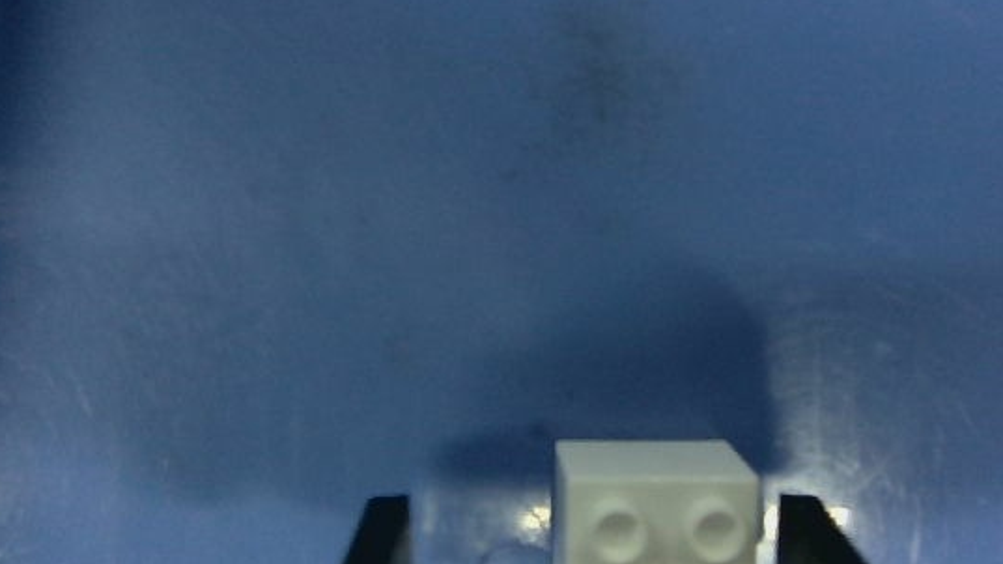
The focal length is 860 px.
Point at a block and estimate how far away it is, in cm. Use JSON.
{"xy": [654, 516], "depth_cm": 14.1}
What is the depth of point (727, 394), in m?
0.160
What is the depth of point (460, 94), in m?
0.154
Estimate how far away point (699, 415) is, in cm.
16.0
